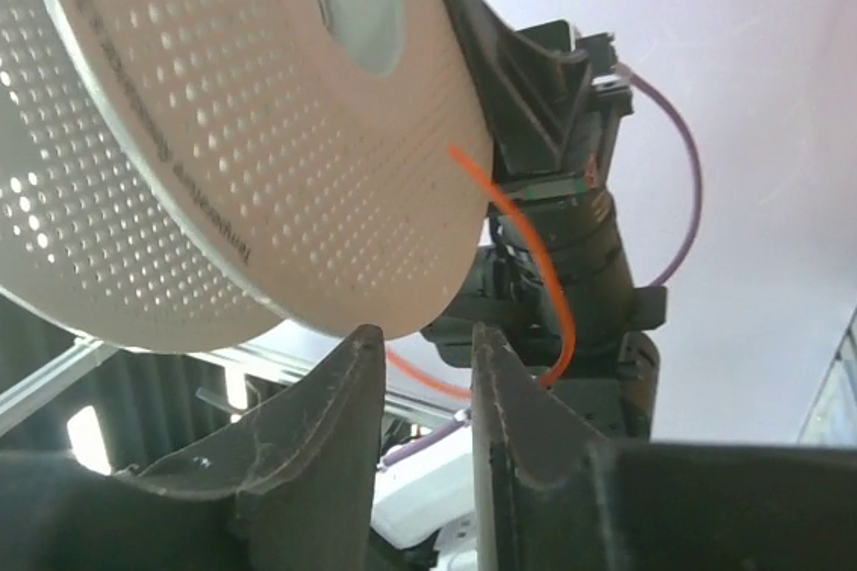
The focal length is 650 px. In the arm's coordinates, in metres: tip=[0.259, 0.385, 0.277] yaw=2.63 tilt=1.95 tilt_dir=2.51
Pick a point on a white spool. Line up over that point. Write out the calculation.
White spool: at (286, 118)
Spot straight below the gripper: (421, 336)
Offset right in the picture: about 0.017 m (as if seen from straight overhead; perspective puts the point's pixel left of the landing spot)
Offset up in the picture: about -0.040 m (as if seen from straight overhead; perspective puts the point's pixel above the landing spot)
Picture right, in the arm's axes = (cos(yaw), sin(yaw)) = (cos(2.63), sin(2.63)) = (-0.872, 0.490)
Picture up, in the arm's axes = (-sin(yaw), cos(yaw)) = (-0.490, -0.872)
Move = offset right * picture right + offset up * picture up = 0.017 * (-0.872, 0.490) + (-0.040) * (-0.490, -0.872) = (0.005, 0.043) m
Target = tip + move = (0.259, 0.385) + (0.005, 0.043) = (0.264, 0.428) m
Length of the move = sqrt(0.005^2 + 0.043^2) = 0.043 m
Lined up already (within 0.02 m)? 0.043 >= 0.02, so no
